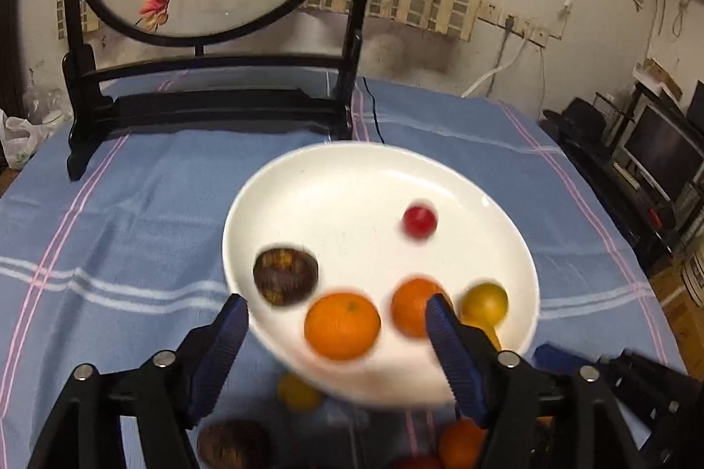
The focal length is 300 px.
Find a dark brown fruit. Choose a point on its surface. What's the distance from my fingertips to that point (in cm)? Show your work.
Where the fingertips would meet: pixel (335, 301), depth: about 13.1 cm
Dark brown fruit: pixel (284, 272), depth: about 18.7 cm
Forward = object depth - fingertip depth = 18.7 - 13.1 = 5.6 cm
Right of the fingertips: about -3.2 cm
Down from the fingertips: about -0.3 cm
Total distance = sqrt(forward^2 + right^2 + down^2) = sqrt(5.6^2 + (-3.2)^2 + (-0.3)^2) = 6.5 cm
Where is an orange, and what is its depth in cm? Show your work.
Position in the image: (341, 323)
Opposite edges: (304, 326), (380, 326)
Span in pixels = 380 - 304 = 76 px
True span: about 4.3 cm
Depth = focal length * true span / span in pixels = 300 * 4.3 / 76 = 17.0 cm
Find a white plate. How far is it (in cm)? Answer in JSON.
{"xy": [336, 202], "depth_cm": 28.0}
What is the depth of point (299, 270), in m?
0.191
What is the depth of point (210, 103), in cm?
31.5
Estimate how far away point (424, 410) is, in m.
0.162
